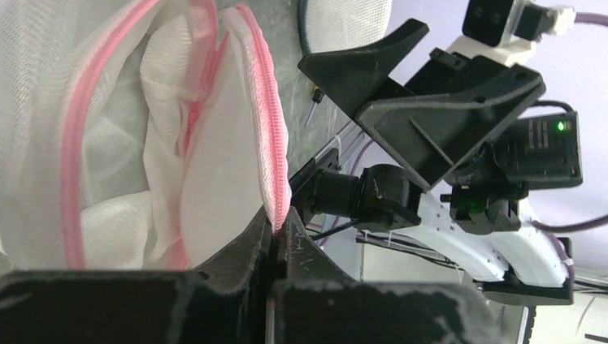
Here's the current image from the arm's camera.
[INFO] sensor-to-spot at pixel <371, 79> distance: 29.7 cm.
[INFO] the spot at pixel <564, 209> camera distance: 68.2 cm.
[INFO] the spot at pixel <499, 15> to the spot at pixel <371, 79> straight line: 10.2 cm.
